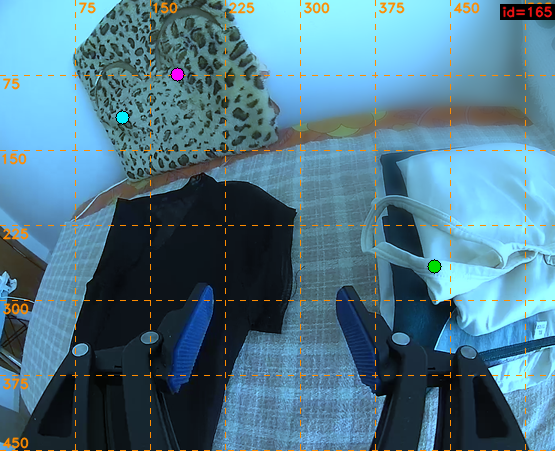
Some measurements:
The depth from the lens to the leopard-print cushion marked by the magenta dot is 327 mm.
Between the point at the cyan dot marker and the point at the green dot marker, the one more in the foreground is the point at the green dot marker.
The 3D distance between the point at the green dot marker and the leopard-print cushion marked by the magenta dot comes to 419 mm.
